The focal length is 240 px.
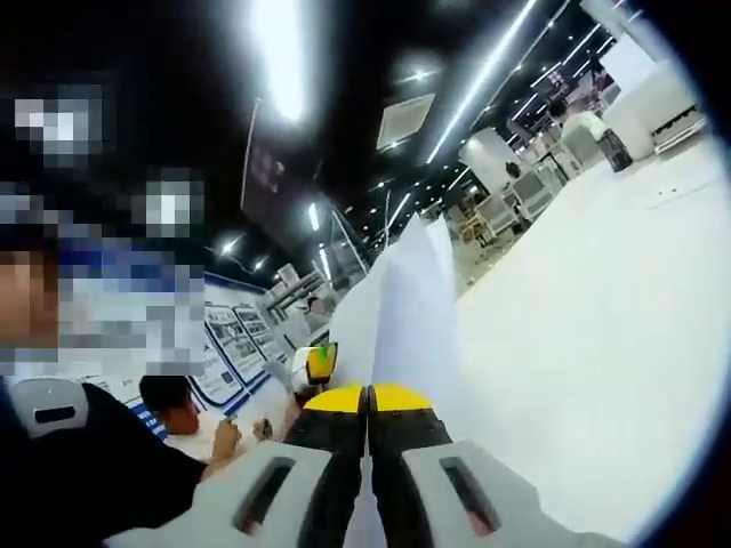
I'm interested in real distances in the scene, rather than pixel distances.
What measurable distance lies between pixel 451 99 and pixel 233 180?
11.771 ft

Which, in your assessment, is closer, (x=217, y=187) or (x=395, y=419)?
(x=395, y=419)

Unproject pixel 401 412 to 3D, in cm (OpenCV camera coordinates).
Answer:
(1.4, 5.3, 8.2)

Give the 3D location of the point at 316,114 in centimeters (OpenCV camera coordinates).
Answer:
(-55.1, -182.3, 220.9)

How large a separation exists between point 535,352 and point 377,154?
406.2 cm

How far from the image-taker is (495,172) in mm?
4605

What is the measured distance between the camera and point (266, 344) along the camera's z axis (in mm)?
3638

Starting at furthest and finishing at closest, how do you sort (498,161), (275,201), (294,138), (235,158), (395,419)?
(498,161)
(235,158)
(275,201)
(294,138)
(395,419)

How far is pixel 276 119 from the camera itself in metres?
0.588

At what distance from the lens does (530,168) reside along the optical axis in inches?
84.40

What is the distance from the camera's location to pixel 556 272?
0.959ft

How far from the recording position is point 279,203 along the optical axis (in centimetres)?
85.8

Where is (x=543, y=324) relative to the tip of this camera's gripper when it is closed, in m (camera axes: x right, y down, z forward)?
(0.198, 0.001, 0.097)

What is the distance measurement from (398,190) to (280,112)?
15.508ft

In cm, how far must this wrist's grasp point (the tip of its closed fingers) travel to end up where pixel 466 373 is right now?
18.6

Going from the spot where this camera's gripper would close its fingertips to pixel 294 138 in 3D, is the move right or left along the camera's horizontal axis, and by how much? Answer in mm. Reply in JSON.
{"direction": "left", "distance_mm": 229}

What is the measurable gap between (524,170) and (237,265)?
15.682ft

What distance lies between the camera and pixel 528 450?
105mm

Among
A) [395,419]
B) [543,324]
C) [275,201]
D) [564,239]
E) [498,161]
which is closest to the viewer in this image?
[395,419]

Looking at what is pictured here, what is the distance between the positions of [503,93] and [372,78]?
3615 millimetres

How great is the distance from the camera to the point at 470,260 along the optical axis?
13.930 ft

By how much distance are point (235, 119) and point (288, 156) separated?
1.709m

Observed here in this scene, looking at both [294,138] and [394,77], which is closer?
[294,138]

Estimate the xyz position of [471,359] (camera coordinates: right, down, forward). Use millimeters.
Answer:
(140, 109, 287)

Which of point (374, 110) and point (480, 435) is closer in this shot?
point (480, 435)

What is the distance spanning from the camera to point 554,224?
47.2cm

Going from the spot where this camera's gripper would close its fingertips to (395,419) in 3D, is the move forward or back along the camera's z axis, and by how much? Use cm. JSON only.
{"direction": "back", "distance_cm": 5.0}
